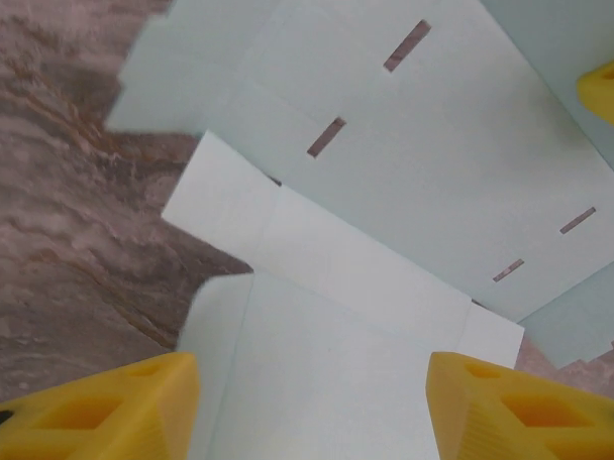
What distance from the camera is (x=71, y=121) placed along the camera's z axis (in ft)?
0.713

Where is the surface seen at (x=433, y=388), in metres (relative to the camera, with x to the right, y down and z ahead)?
(0.029, 0.036, 0.090)

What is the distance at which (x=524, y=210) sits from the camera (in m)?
0.200

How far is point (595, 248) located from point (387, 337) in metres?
0.129

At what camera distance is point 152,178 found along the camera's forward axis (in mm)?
224

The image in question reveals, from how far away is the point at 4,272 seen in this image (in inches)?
6.52

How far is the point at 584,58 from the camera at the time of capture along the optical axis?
0.477 feet

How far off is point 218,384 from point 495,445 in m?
0.119

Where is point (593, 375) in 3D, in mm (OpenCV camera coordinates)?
(240, 123, 331)

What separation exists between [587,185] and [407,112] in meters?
0.102

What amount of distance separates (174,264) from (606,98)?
200 millimetres

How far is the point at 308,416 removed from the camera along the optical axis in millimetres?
172

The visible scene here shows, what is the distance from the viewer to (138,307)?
7.28 inches

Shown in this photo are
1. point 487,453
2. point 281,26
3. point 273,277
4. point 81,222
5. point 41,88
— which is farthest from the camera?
point 41,88

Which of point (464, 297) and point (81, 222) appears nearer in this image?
point (81, 222)

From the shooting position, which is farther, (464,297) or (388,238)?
(464,297)

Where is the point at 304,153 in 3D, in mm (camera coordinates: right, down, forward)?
(-1, -33, 170)

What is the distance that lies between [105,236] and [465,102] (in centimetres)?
17.8

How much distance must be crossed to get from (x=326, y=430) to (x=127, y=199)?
0.152 m

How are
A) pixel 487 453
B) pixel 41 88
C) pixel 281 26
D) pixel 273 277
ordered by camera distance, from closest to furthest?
pixel 487 453, pixel 281 26, pixel 273 277, pixel 41 88

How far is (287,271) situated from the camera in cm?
17.5

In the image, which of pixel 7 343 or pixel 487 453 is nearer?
pixel 487 453

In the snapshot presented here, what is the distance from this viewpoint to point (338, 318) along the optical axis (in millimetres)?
187
